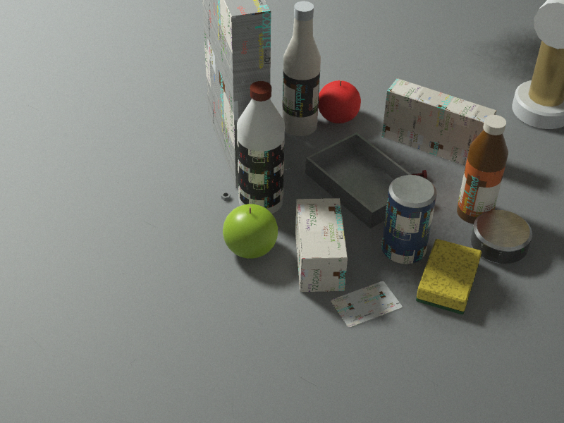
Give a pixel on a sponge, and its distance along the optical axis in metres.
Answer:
(448, 276), 1.256 metres

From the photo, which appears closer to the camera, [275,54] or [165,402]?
[165,402]

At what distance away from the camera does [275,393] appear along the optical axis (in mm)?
1147

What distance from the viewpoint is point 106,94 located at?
5.229ft

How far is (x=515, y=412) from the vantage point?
1132mm

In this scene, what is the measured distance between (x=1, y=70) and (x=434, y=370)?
967 millimetres

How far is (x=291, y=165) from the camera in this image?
1461 mm

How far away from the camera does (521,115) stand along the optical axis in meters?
1.547

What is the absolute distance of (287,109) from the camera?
4.892 ft

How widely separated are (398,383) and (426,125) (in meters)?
0.474

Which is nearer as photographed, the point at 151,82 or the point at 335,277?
the point at 335,277

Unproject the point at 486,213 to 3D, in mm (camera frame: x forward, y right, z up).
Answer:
(1340, 304, -3)

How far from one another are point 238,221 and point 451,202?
1.159ft

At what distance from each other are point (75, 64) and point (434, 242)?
0.763 meters

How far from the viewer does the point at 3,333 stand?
120.9 centimetres

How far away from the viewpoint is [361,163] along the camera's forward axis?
1466 mm

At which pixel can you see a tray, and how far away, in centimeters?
[356,176], 144.2 centimeters

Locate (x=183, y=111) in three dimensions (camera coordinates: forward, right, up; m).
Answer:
(1.562, -0.170, 0.174)

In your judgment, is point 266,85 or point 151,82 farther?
point 151,82
